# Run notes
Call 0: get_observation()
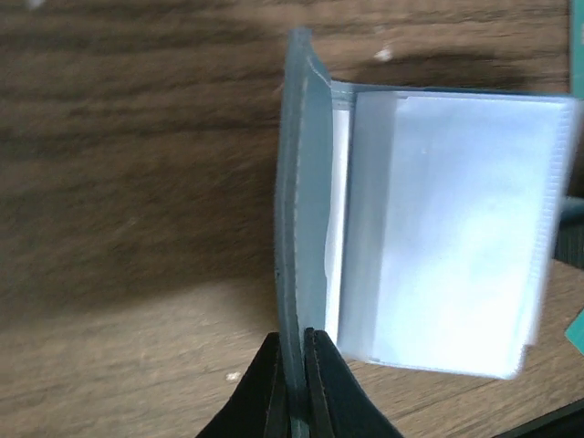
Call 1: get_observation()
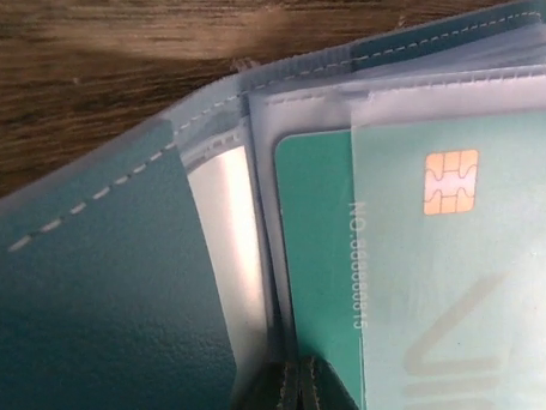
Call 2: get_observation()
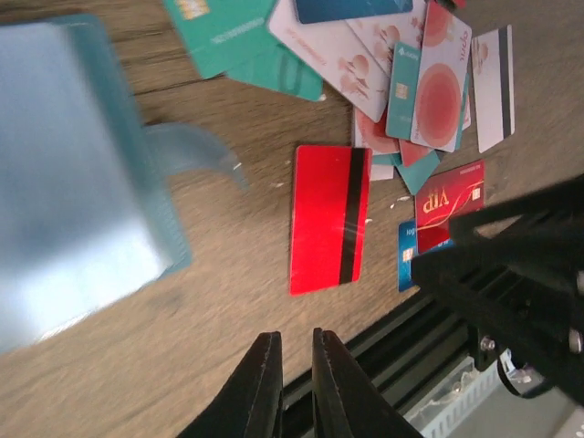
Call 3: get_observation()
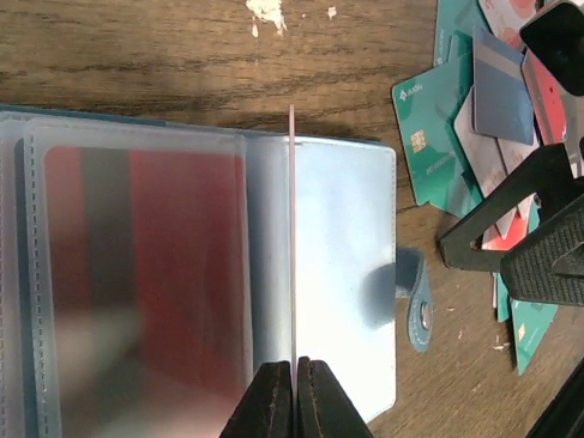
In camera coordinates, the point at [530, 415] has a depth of 318 mm.
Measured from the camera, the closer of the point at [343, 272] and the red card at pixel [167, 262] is the red card at pixel [167, 262].
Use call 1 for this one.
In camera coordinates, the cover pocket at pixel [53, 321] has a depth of 57 mm.
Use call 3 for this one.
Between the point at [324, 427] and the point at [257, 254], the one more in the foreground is the point at [324, 427].
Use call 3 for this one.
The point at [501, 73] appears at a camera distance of 257 mm.
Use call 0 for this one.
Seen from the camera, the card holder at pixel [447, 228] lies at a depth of 113 mm.
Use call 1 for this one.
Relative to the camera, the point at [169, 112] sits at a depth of 66 mm.
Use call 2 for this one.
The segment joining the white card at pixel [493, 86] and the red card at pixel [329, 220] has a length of 184 mm.
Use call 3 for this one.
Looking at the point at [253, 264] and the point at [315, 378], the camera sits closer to the point at [315, 378].
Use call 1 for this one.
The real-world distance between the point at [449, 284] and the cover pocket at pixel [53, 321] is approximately 63 mm.
